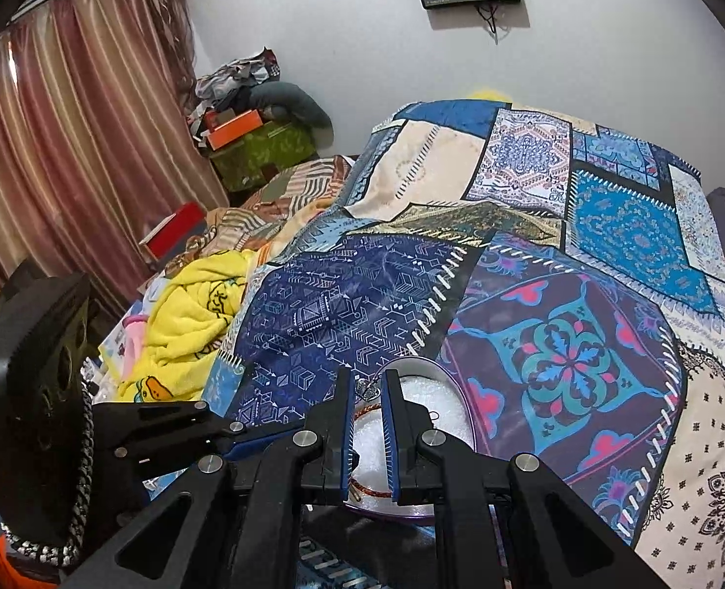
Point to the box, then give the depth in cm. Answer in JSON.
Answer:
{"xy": [458, 398], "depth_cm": 16.7}

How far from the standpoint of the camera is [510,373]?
0.18 m

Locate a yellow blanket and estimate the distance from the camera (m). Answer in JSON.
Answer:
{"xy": [185, 314], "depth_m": 0.444}

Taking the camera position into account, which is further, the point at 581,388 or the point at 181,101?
the point at 181,101

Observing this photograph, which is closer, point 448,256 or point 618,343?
point 618,343

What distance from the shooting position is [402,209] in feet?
1.52

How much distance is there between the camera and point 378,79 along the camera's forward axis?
3.963 ft

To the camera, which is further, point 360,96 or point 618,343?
point 360,96

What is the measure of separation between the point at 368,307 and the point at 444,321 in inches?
2.55

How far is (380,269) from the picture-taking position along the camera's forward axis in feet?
0.86

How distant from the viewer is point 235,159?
55.54 inches

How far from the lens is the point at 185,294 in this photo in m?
0.46

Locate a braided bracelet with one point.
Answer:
(366, 410)

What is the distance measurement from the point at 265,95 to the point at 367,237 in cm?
142.1

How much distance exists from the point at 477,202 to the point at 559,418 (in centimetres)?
36.1

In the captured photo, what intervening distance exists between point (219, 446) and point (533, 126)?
2.311 feet

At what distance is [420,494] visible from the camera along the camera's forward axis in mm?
64

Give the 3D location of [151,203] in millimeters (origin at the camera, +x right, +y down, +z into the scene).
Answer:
(-1229, -542, 1405)

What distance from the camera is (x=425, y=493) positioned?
6.4 centimetres

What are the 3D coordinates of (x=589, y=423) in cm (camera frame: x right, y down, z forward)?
(14.2, 7.9, 13.7)
